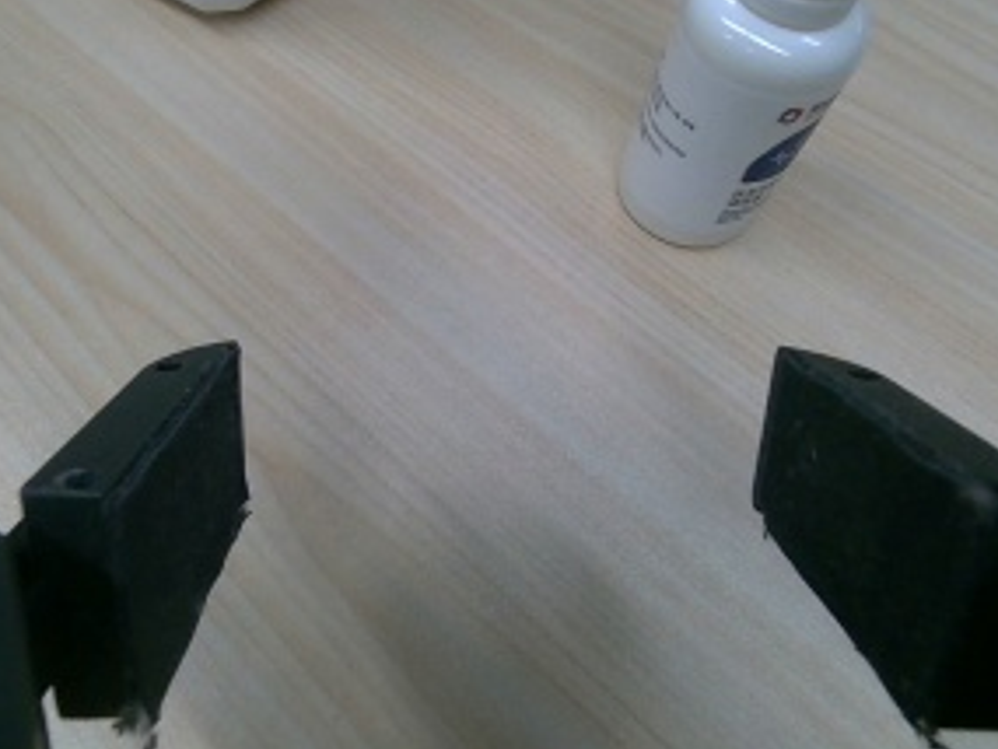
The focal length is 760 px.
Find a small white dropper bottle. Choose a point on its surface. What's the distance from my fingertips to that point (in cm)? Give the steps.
Where the fingertips would meet: pixel (486, 376), depth ≈ 11.2 cm
Small white dropper bottle: pixel (744, 106), depth ≈ 12.9 cm
Ahead = object depth - fingertip depth = 12.9 - 11.2 = 1.7 cm
Right of the fingertips ≈ 4.5 cm
Down from the fingertips ≈ -4.5 cm
Distance = √(ahead² + right² + down²) = √(1.7² + 4.5² + (-4.5)²) = 6.6 cm
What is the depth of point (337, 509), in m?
0.136
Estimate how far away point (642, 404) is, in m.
0.148
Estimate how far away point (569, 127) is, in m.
0.180
